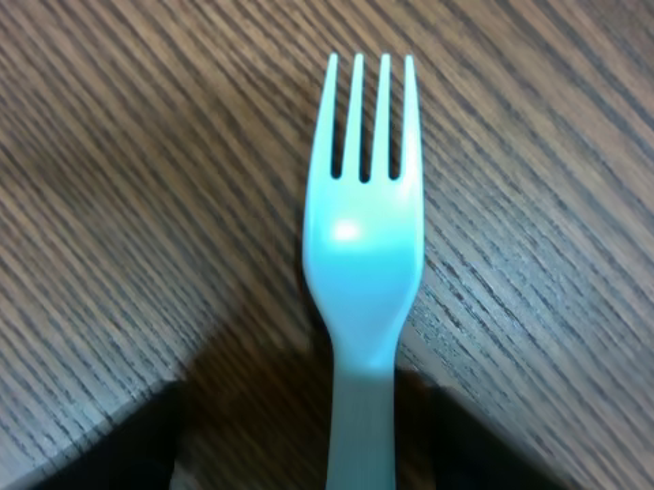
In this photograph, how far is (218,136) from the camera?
97 mm

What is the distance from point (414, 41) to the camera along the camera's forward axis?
100mm

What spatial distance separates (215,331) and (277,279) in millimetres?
18

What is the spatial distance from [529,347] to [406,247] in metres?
0.037

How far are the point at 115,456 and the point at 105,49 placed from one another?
0.277ft

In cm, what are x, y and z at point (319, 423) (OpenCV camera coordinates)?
(-0.2, 4.0, 9.8)

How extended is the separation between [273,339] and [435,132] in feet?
0.191

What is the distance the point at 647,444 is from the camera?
101 mm

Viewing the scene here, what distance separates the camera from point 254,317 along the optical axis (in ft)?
0.319

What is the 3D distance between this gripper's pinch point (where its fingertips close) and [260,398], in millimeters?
10

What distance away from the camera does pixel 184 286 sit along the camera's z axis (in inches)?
3.80

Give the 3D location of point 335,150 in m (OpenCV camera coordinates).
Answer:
(0.002, -0.021, 0.098)

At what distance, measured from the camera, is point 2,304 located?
0.095 m

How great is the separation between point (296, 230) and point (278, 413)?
41mm

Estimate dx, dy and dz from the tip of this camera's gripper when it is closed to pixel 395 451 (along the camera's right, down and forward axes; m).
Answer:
(0.021, 0.012, 0.004)

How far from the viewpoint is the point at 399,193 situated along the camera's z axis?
9.5cm

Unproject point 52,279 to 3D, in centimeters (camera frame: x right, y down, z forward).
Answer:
(-6.1, 0.8, 9.5)

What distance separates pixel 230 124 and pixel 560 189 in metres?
0.075

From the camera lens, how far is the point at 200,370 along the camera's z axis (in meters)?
0.096

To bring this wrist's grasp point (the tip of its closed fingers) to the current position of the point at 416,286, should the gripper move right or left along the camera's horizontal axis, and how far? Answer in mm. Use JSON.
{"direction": "right", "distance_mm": 24}

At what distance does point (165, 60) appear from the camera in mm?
97
